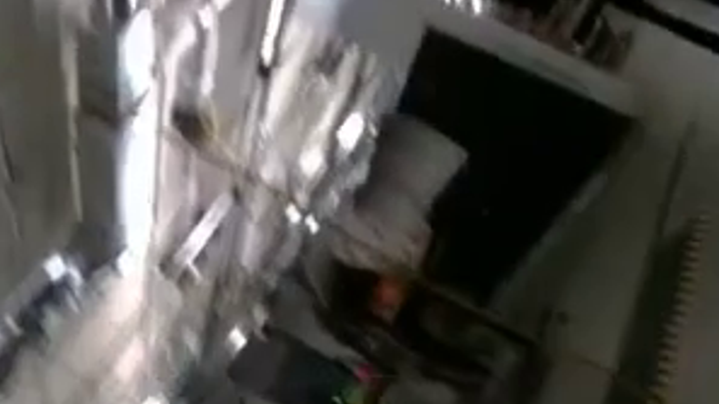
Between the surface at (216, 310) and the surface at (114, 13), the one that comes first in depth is the surface at (114, 13).
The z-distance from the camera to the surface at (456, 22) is 14.2 ft.
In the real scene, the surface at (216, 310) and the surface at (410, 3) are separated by 6.7 ft, point to point.
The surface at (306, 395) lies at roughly 14.3 ft from the camera.
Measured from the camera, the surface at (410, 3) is 14.3 ft away.
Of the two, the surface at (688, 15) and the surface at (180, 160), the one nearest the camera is the surface at (688, 15).
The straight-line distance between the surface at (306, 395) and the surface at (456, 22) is 7.1 ft.
